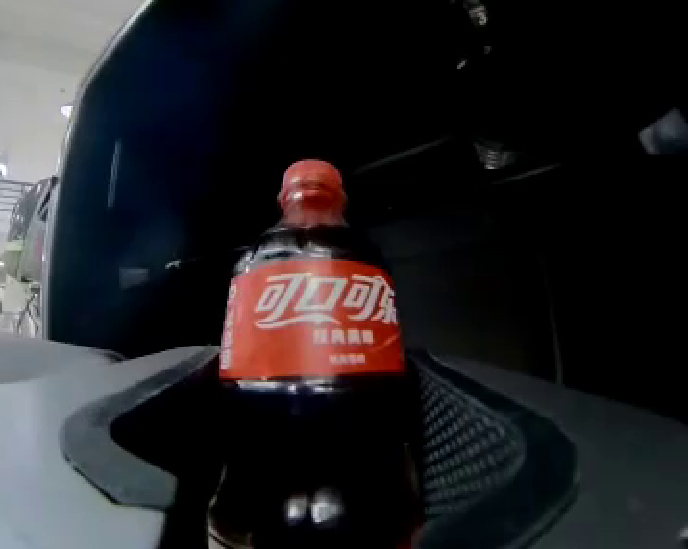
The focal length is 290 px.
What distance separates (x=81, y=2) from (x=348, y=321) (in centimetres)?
269.5

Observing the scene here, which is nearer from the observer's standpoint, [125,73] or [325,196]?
[325,196]

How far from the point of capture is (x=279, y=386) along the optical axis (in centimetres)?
7.9

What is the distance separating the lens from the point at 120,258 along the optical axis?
215 mm

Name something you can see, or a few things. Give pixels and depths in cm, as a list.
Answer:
- cola bottle (312, 323): 8.4 cm

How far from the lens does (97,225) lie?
0.631ft

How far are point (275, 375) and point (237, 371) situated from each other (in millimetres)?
13

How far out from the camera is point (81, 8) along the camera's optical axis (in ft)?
3.308

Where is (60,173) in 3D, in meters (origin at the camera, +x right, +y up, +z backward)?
(-0.225, 0.068, -0.161)

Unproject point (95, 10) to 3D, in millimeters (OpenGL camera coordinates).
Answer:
(-1772, 1770, -1074)

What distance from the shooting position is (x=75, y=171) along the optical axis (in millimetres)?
169

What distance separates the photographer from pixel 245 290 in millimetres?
90

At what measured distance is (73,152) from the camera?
0.538 feet

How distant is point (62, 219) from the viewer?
0.543ft

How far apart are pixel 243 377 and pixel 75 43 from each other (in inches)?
117.61

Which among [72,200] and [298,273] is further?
[72,200]

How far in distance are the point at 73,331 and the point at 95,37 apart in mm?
2742
